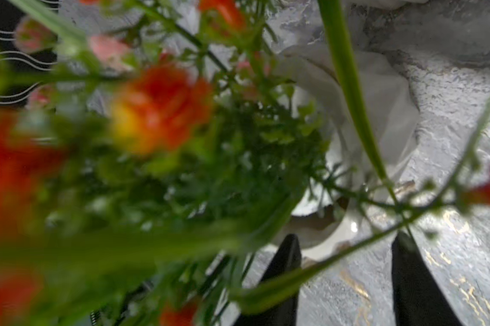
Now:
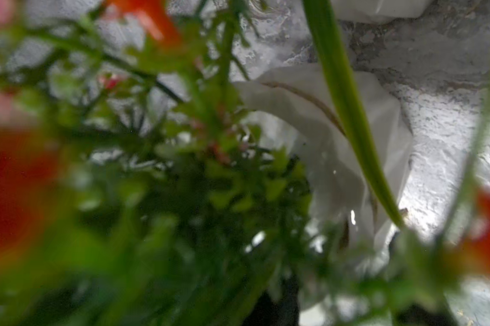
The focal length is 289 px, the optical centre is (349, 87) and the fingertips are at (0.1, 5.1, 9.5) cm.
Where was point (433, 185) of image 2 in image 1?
[438, 159]
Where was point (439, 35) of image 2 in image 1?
[445, 18]
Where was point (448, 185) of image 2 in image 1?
[452, 158]
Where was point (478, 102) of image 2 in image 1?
[480, 81]
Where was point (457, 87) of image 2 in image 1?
[460, 67]
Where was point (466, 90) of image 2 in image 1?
[470, 70]
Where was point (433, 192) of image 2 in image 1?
[438, 165]
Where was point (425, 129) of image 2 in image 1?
[431, 106]
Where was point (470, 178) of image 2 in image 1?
[472, 151]
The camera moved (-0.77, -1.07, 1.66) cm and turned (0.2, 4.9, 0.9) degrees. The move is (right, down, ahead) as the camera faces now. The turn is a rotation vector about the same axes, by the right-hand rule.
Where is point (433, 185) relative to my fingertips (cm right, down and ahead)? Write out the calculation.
Same point in image 1: (438, 159)
Lens distortion: small
With the camera's turn undone = (438, 159) rotated by (-0.2, -4.9, -0.9) degrees = (413, 157)
Parallax in y = 157 - 185 = -28 px
Pixels from centre = 157 - 87 = 70 px
Depth = (focal length * move down - pixels from centre * move ahead) / parallax = (289 * (-1.07) - 70 * 1.66) / (-28) = (-309.23 - 116.2) / (-28) = -425.43 / (-28) = 15.2 cm
Right of the camera ~ 4.4 cm
Down from the camera ~ 4.8 cm
Offset = (right, down, depth) - fingertips = (4.4, 4.8, 15.2) - (0.1, 5.1, 9.5) = (4.3, -0.3, 5.7) cm
Would closing now pinch that exact spot? no
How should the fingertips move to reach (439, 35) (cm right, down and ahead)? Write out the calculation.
Same point in image 1: (445, 18)
Lens distortion: small
With the camera's turn undone = (445, 18) rotated by (-0.2, -4.9, -0.9) degrees = (417, 19)
Parallax in x = 417 - 439 = -22 px
Pixels from centre = 417 - 349 = 68 px
Depth = (focal length * move right - pixels from centre * move ahead) / parallax = (289 * (-0.77) - 68 * 1.66) / (-22) = (-222.53 - 112.88) / (-22) = -335.41 / (-22) = 15.2 cm
Right of the camera ~ 4.8 cm
Down from the camera ~ -2.6 cm
Offset = (right, down, depth) - fingertips = (4.8, -2.6, 15.2) - (0.1, 5.1, 9.5) = (4.7, -7.7, 5.7) cm
Would closing now pinch that exact spot? no
